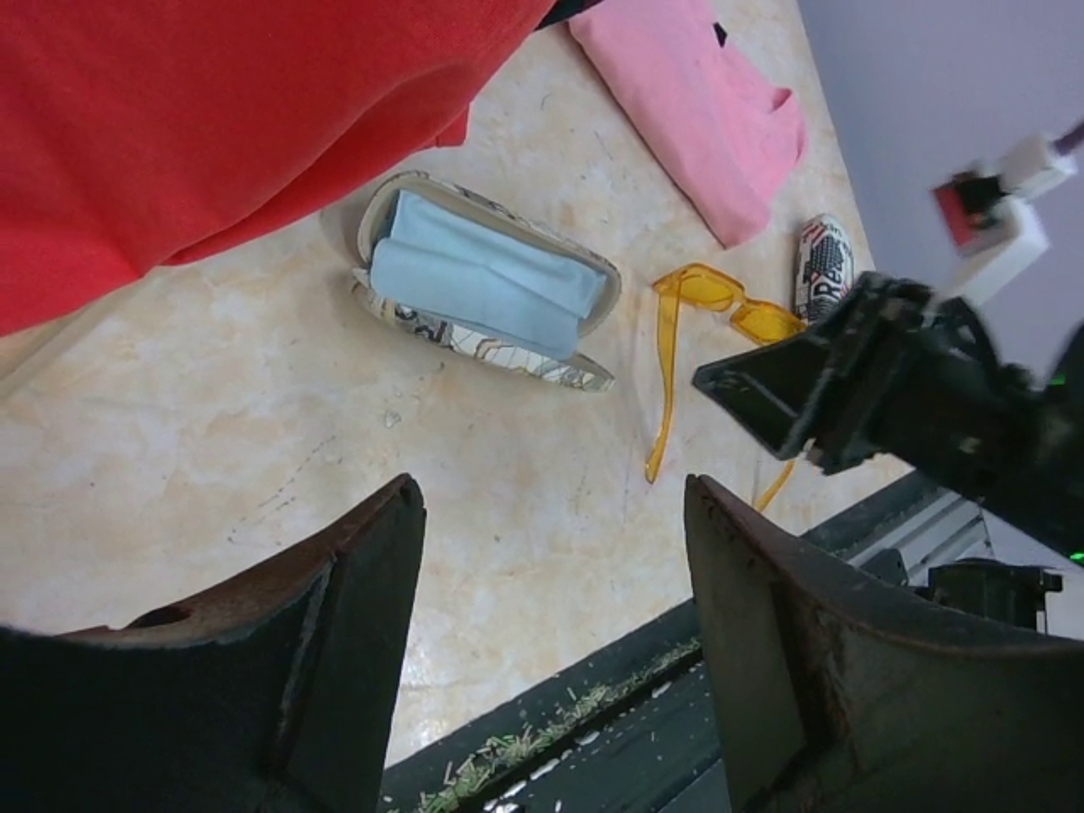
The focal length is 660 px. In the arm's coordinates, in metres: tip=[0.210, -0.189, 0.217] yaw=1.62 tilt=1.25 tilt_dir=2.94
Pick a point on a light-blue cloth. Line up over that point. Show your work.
Light-blue cloth: at (446, 266)
Where the gripper would land: (304, 553)
Gap right in the picture ≈ 0.053 m
Gap up in the picture ≈ 0.155 m
Picture right, in the arm's axes = (cos(yaw), sin(yaw)) = (cos(1.62), sin(1.62)) = (-0.049, 0.999)
Picture up, in the arm's axes = (-sin(yaw), cos(yaw)) = (-0.999, -0.049)
Move = gap right * picture right + gap up * picture up = 0.053 * (-0.049, 0.999) + 0.155 * (-0.999, -0.049) = (-0.157, 0.045) m
Goal = tip + move = (0.210, -0.189) + (-0.157, 0.045) = (0.053, -0.144) m
Distance to move = sqrt((-0.157)^2 + 0.045^2) = 0.163 m
Already lined up (within 0.02 m)? 0.163 >= 0.02, so no
